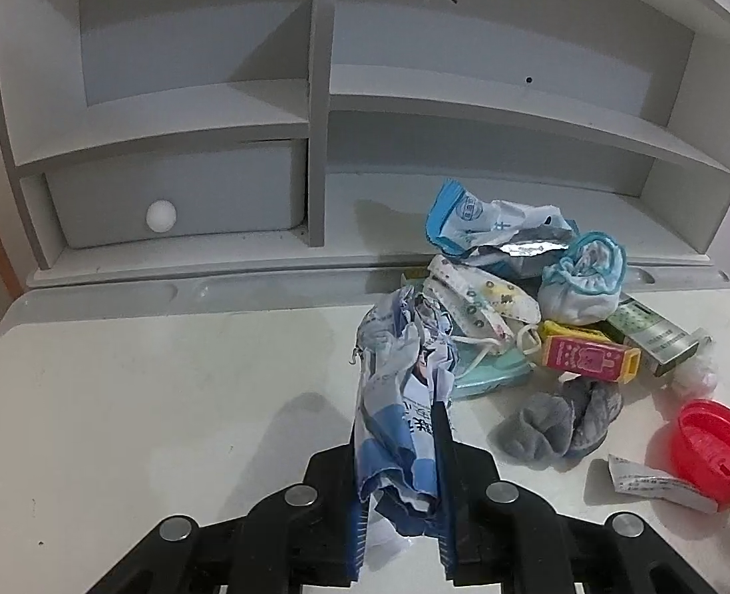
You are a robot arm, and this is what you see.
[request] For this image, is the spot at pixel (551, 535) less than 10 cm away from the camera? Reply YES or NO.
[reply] YES
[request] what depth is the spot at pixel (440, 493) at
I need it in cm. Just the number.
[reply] 7.9
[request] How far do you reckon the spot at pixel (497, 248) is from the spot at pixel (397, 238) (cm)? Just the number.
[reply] 10.1
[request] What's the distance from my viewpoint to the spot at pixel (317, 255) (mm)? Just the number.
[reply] 316
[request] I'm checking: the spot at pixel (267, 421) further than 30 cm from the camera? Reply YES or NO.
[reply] NO
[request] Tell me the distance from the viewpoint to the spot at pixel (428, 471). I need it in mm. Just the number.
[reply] 82
